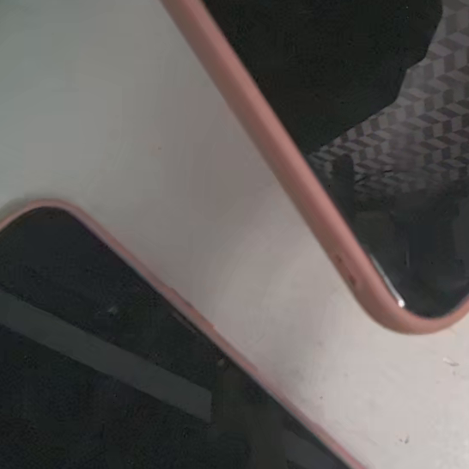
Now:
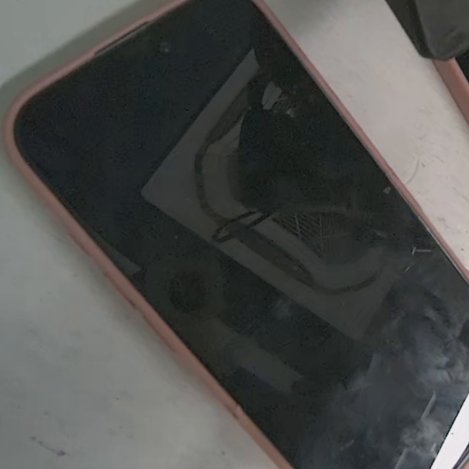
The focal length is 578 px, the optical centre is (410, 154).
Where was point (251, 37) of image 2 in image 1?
[76, 240]
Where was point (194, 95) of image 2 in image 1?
[21, 311]
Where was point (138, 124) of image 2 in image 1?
out of view
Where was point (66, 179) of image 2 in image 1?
out of view
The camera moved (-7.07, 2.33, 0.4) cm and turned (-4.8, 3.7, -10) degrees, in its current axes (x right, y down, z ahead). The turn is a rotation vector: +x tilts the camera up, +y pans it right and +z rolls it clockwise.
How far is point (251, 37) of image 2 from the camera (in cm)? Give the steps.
Match in image 1: (76, 240)
Lens distortion: small, but non-square pixels can throw off triangulation
Depth ≈ 17.0 cm
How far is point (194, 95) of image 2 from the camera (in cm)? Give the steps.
Match in image 1: (21, 311)
Lens distortion: small, but non-square pixels can throw off triangulation
Depth ≈ 16.1 cm
